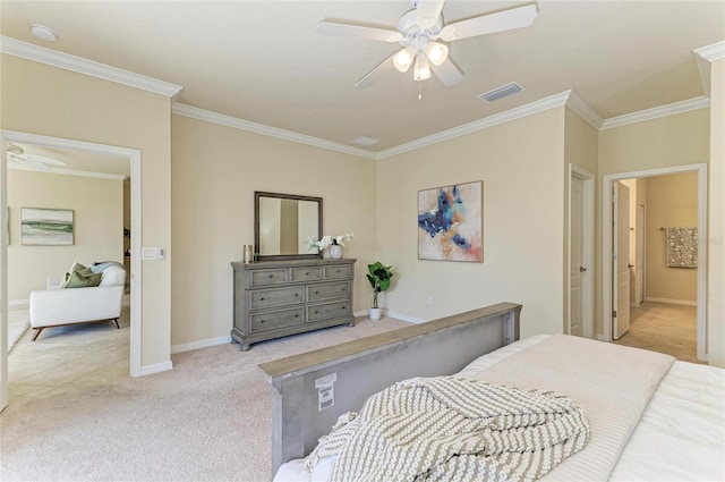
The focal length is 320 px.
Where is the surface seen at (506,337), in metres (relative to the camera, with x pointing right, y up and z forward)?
(0.99, -0.66, 2.19)

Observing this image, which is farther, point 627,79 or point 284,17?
point 627,79

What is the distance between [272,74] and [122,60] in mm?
1172

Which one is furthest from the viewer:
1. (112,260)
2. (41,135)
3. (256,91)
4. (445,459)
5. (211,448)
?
(112,260)

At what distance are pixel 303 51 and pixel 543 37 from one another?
1761mm

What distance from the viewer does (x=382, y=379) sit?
4.73 ft

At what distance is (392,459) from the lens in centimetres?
78

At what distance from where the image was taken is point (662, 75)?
2.79 meters

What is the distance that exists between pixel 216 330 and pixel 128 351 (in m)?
0.90

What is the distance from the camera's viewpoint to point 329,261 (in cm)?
423

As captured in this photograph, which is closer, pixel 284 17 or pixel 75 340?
pixel 284 17

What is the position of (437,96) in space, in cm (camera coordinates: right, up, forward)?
(76, 145, 323)

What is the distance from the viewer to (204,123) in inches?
144

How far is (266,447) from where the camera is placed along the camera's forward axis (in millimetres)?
1912

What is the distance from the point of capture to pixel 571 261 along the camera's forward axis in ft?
11.4

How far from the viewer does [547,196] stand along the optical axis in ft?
11.0

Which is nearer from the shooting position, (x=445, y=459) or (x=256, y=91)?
(x=445, y=459)

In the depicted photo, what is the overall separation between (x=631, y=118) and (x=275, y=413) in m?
4.66

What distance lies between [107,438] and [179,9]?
271 centimetres

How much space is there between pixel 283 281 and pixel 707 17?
13.5 ft

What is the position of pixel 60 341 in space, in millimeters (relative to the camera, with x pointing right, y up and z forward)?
(-3547, -1185, 3764)

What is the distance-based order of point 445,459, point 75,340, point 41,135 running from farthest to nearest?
point 75,340, point 41,135, point 445,459

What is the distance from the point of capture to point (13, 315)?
4887mm
